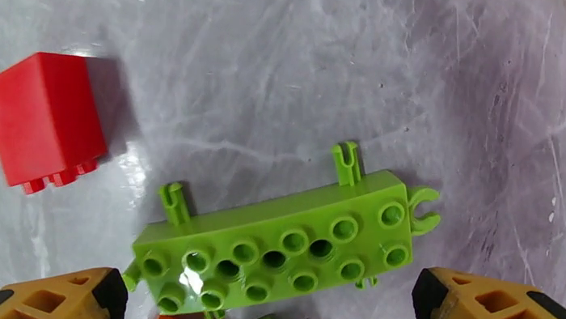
Input: Is pulling the long light green lego at pixel 284,252 to the right in the photo a way to move it away from the red lego at pixel 44,119?
Output: yes
Input: Counting objects from the left edge of the photo, would the red lego at pixel 44,119 be counted before the long light green lego at pixel 284,252?
Output: yes
Input: If the robot collected items in top-down order as shown in the photo, which of the long light green lego at pixel 284,252 or the red lego at pixel 44,119 would be collected earlier?
Output: the red lego
